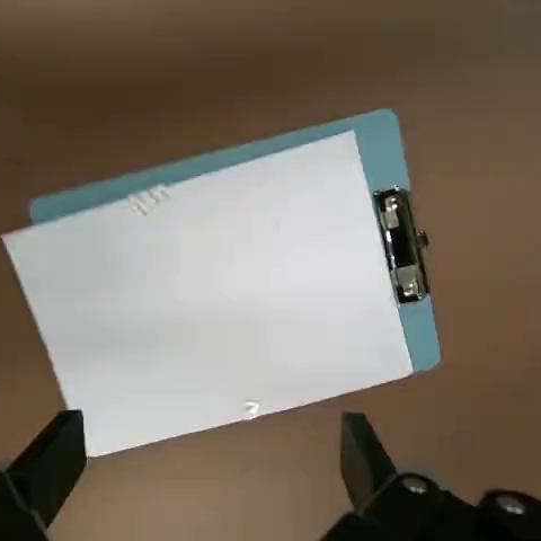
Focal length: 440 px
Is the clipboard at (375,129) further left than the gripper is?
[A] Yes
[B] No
[B]

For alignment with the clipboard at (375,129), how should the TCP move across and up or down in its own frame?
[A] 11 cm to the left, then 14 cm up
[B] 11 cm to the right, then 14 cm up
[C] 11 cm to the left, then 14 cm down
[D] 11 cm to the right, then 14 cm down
[B]

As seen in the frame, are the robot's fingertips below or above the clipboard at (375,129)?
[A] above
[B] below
[B]

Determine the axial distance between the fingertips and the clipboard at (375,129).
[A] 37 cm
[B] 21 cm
[B]

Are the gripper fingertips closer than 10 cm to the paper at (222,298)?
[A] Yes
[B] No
[B]

